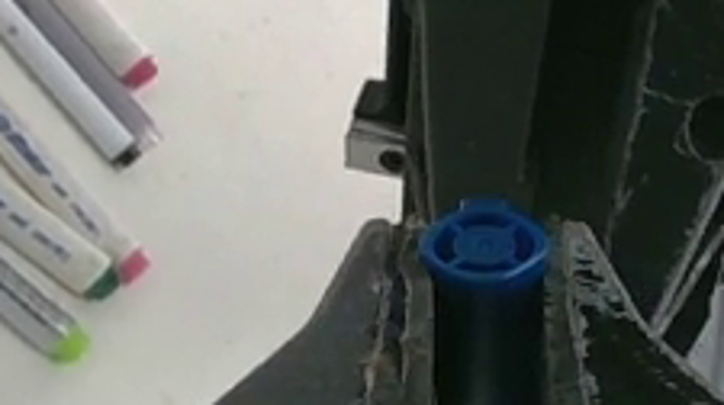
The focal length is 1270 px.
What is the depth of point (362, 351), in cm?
10.0
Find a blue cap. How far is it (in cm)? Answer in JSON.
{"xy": [487, 245], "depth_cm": 12.3}
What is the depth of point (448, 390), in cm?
12.8
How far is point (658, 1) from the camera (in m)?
0.173
